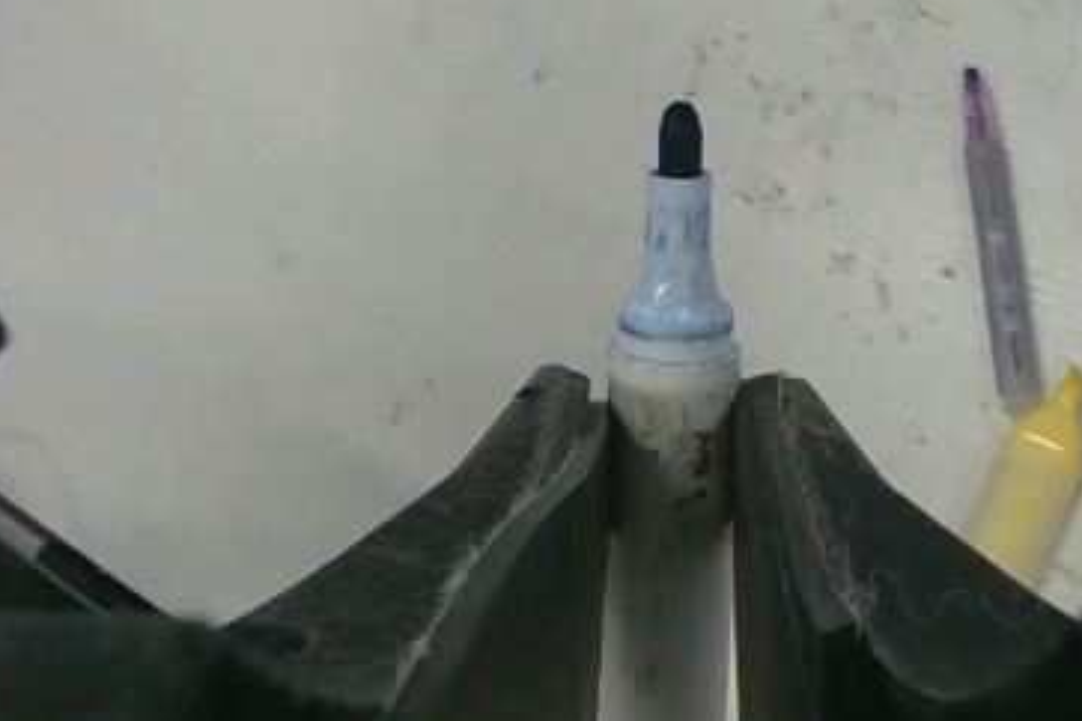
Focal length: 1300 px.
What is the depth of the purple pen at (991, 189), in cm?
39.1
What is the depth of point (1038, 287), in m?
0.378
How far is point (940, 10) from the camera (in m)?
0.410
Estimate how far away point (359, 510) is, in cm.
45.8
